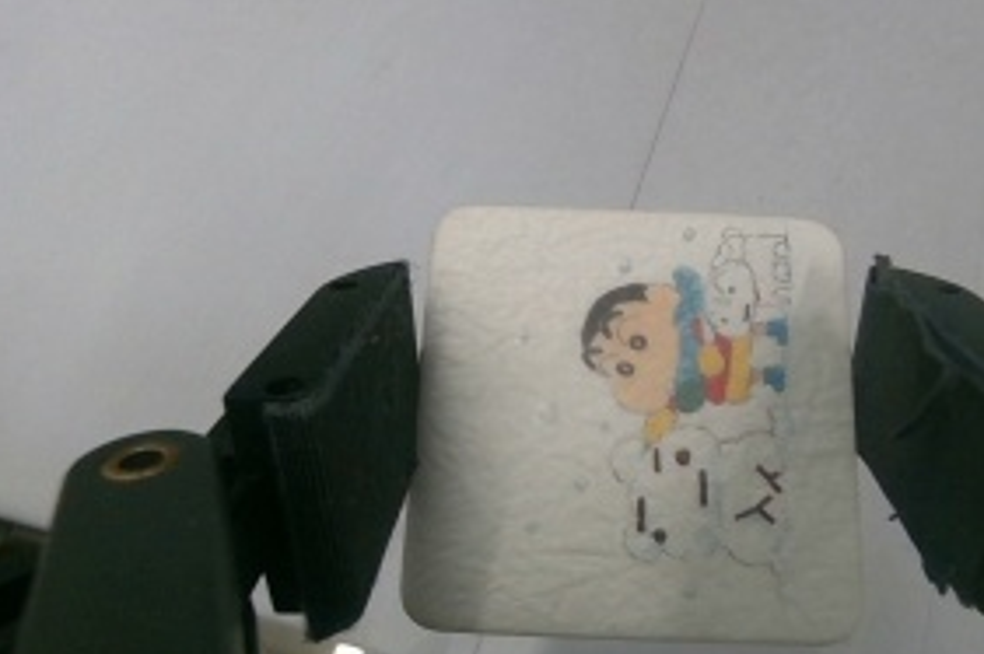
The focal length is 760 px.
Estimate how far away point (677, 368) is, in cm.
9.1
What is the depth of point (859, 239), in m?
0.201
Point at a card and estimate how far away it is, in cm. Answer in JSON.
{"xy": [632, 494], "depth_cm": 8.7}
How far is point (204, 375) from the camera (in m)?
0.196
